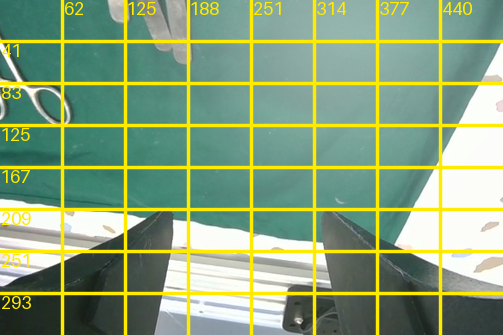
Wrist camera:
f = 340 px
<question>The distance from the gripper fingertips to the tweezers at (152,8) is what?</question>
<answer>about 11.5 cm</answer>
